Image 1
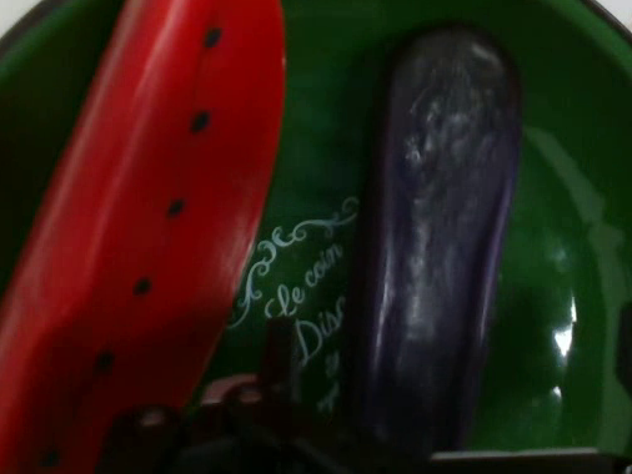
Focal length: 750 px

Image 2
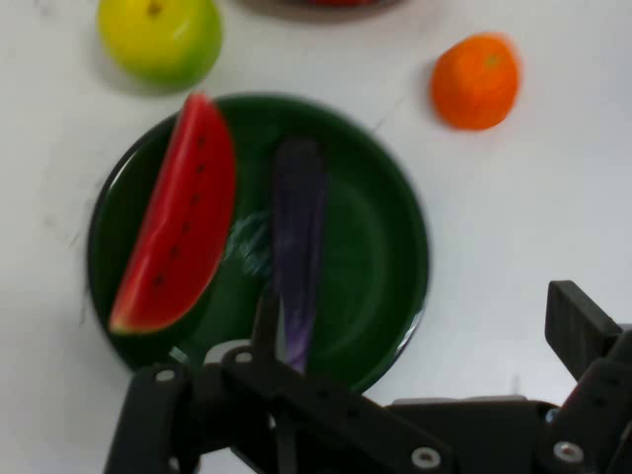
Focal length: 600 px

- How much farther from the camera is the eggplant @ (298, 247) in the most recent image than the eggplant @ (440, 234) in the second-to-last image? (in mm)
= 195
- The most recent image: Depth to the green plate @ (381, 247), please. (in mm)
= 403
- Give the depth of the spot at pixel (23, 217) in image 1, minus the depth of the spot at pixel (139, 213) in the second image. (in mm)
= -200
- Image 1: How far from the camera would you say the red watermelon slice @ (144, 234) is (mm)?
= 146
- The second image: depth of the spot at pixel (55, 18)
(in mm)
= 437
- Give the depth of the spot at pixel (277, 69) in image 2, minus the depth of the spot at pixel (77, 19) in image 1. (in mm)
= 249
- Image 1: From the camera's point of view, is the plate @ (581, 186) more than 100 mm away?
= Yep
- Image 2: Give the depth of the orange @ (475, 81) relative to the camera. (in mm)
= 392
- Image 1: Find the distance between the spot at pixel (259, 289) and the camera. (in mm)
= 202
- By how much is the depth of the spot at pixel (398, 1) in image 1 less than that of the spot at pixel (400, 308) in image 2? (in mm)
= 188
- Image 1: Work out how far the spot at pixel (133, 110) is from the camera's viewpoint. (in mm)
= 134
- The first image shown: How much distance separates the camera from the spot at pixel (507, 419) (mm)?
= 208
